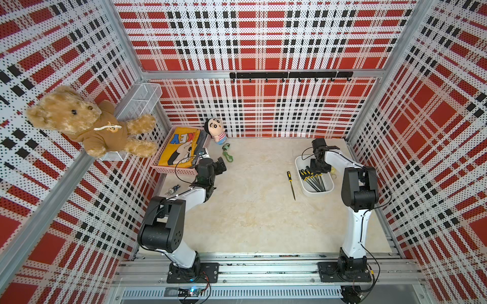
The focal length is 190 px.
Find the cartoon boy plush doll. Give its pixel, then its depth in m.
(215, 127), 1.104 m
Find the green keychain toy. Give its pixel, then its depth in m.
(229, 158), 1.140 m
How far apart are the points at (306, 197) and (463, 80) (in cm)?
71.3
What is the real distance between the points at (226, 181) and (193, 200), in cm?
44.6
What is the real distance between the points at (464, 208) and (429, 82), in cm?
46.7
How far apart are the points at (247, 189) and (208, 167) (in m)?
0.334
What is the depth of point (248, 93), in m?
1.034
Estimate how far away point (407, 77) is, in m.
0.817
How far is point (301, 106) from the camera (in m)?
1.110
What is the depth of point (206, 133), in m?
1.165
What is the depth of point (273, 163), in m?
1.128
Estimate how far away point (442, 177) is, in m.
0.660
